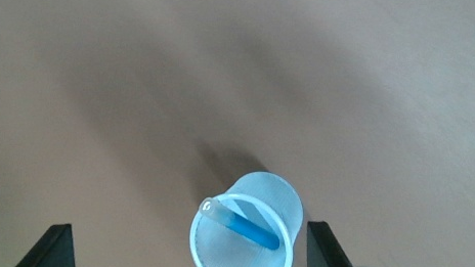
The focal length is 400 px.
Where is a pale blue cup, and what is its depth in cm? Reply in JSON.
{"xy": [248, 249], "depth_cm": 39.7}
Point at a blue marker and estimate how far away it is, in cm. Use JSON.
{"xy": [242, 224], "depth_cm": 35.6}
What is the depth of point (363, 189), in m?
0.384
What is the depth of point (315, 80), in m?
0.397
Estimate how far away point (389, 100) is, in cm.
37.3
